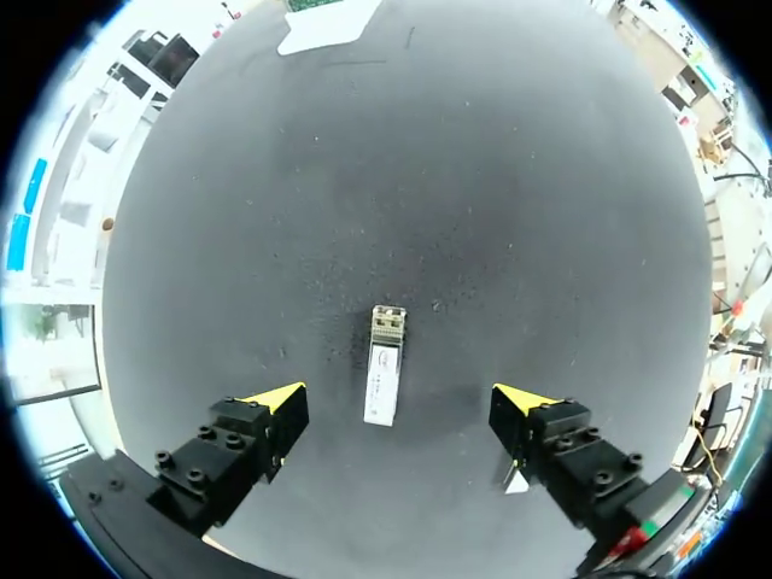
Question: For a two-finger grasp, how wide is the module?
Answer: 14mm.

